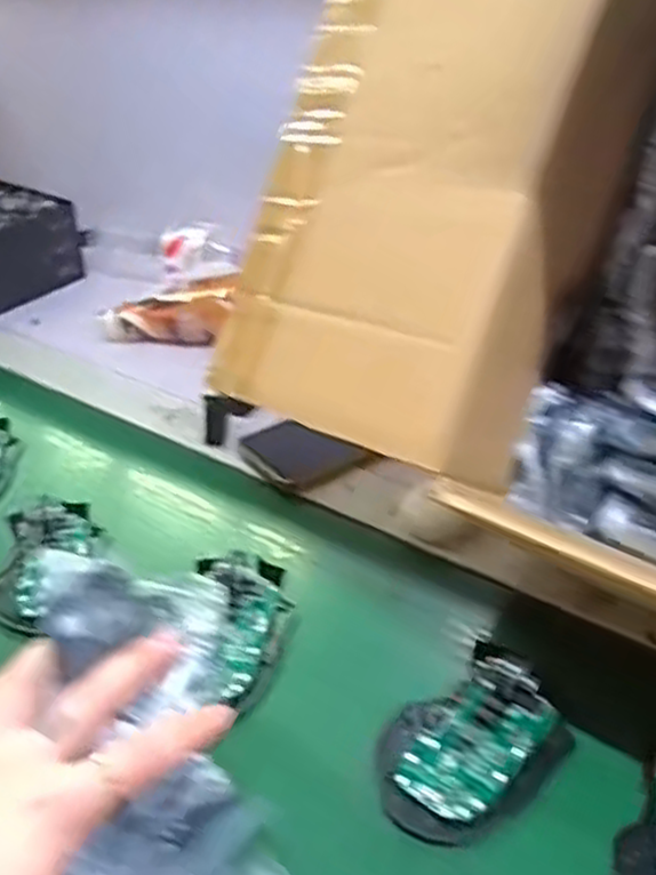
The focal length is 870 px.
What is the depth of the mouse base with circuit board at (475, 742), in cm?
43.2
